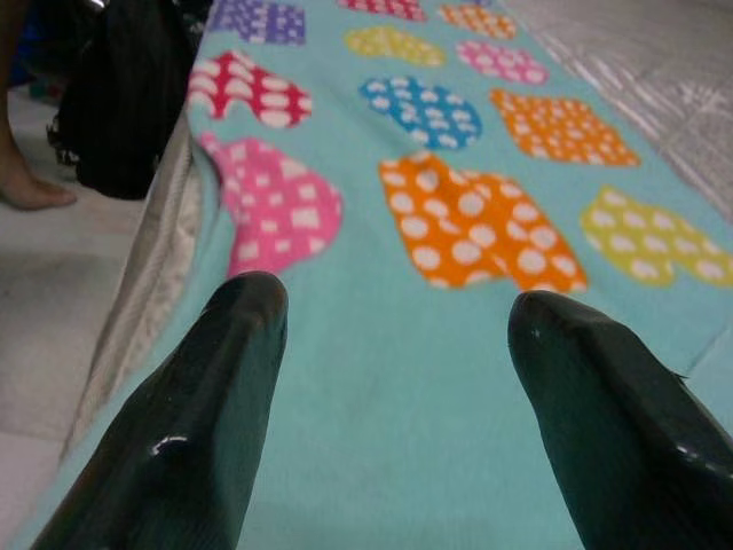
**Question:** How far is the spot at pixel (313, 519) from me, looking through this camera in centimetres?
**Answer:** Along the camera's viewing axis, the spot at pixel (313, 519) is 18.5 centimeters out.

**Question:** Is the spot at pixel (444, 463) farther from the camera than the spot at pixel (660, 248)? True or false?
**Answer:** False.

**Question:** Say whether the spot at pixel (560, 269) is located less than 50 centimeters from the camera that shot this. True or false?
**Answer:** True.

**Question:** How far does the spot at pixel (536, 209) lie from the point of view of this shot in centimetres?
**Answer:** The camera sees the spot at pixel (536, 209) at a depth of 37.7 centimeters.

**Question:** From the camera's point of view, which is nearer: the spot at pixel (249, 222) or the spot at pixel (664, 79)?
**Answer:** Comparing the spot at pixel (249, 222) and the spot at pixel (664, 79), the smaller distance from the camera belongs to the spot at pixel (249, 222).

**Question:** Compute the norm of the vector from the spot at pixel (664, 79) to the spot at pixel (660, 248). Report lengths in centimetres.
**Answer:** Straight-line distance, the spot at pixel (664, 79) to the spot at pixel (660, 248): 53.0 centimeters.

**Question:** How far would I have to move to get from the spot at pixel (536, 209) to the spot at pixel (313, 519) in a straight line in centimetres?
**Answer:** The spot at pixel (536, 209) and the spot at pixel (313, 519) are 29.2 centimeters apart.

